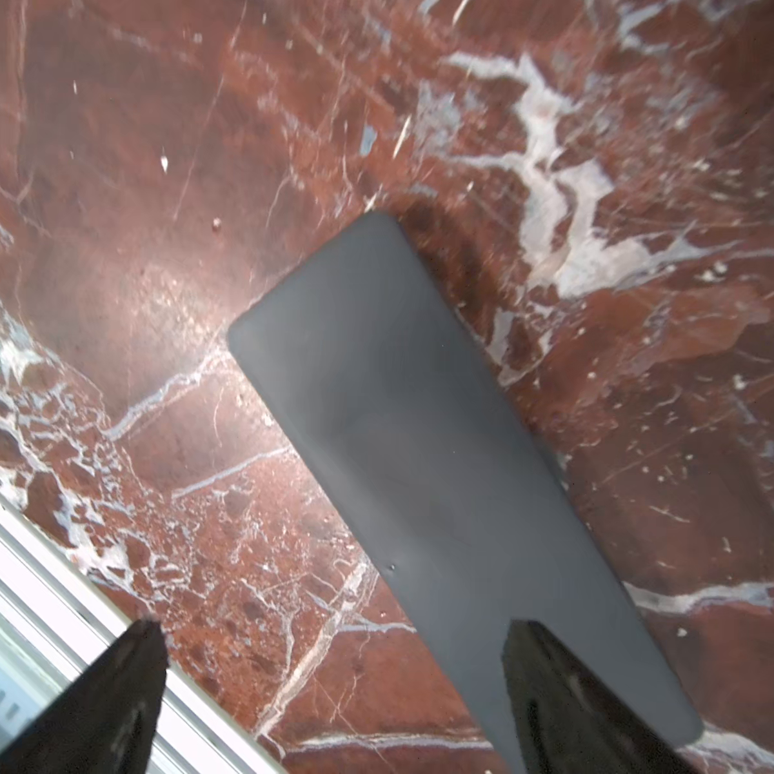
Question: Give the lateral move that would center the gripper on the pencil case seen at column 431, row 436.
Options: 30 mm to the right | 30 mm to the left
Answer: 30 mm to the right

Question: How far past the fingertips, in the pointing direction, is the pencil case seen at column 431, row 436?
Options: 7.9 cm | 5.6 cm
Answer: 5.6 cm

